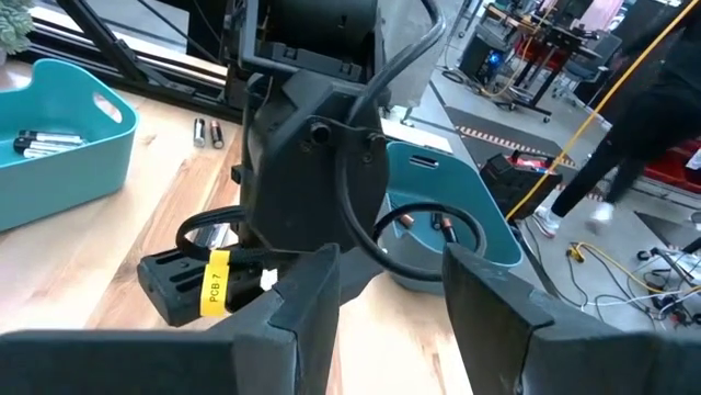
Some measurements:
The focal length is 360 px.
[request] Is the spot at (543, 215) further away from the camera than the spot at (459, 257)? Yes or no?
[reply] yes
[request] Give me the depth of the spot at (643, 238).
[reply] The depth is 2.85m.
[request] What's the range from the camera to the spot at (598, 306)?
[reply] Somewhere near 1.95m.
